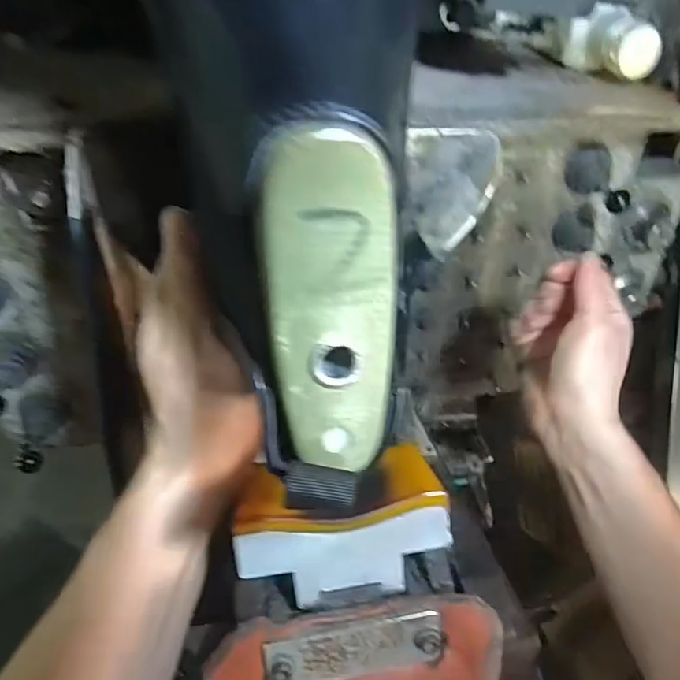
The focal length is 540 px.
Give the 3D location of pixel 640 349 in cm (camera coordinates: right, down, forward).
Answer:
(42.1, 1.3, 71.8)

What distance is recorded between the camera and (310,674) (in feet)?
0.807

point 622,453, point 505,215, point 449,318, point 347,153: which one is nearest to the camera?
point 347,153

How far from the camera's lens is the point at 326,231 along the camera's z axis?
0.141 m

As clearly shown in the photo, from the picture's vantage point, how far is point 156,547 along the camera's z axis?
0.260m

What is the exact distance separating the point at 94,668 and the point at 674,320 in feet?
2.314

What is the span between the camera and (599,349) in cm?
33.6

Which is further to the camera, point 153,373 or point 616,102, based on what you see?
point 616,102

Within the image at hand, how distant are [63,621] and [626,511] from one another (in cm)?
32.4

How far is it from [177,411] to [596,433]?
0.839 ft

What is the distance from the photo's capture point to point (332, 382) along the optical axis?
16.3 cm

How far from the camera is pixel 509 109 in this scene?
0.426 metres

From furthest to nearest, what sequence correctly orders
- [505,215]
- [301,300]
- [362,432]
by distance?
[505,215]
[362,432]
[301,300]

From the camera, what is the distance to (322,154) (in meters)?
0.129

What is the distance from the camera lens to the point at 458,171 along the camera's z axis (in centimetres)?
39.2

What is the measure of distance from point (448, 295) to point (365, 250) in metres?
0.455

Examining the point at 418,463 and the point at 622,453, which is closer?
the point at 418,463

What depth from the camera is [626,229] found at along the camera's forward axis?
1.868 ft

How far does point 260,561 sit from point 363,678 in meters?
0.079

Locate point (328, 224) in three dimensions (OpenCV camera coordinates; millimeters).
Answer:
(-2, -28, 141)

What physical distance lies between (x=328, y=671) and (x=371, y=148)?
0.234 m

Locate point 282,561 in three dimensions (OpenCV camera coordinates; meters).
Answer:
(-0.026, 0.104, 0.248)

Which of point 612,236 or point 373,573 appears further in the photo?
point 612,236
